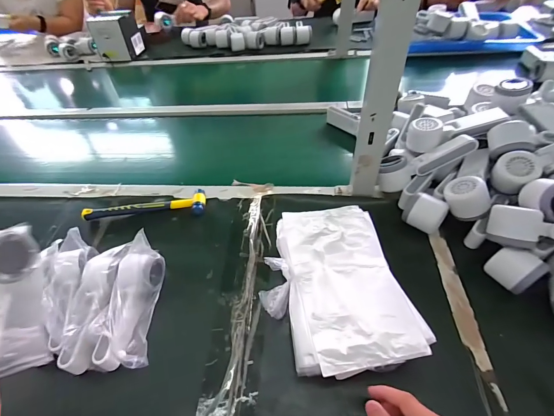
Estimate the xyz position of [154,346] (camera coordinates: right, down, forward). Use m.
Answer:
(-0.195, 0.219, 0.479)

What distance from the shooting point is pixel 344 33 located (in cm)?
104.1

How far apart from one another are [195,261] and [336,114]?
1.639ft

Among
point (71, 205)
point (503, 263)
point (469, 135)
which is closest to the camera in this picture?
point (503, 263)

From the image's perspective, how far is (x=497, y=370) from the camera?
40.7 centimetres

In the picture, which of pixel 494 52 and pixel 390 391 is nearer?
pixel 390 391

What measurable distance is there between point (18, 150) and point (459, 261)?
217.6cm

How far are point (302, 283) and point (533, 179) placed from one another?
388 millimetres

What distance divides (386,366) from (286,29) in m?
1.131

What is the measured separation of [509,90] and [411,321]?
0.509 meters

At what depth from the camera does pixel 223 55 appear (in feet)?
3.834

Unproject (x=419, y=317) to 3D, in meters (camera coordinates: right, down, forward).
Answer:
(0.185, 0.143, 0.417)

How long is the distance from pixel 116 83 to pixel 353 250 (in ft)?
4.016

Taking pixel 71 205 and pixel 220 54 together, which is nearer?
pixel 71 205

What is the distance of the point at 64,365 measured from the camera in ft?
1.274

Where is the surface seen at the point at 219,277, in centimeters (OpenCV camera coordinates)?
(-9.8, 11.6, 51.3)

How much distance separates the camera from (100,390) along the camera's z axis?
42.6 centimetres

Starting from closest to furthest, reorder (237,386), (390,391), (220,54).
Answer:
(390,391)
(237,386)
(220,54)

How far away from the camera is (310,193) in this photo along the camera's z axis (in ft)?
2.046

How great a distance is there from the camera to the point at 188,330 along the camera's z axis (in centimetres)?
49.4

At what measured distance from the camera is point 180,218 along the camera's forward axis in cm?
59.6

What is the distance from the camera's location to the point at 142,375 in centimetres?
46.0

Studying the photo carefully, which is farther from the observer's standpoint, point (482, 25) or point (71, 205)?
point (482, 25)
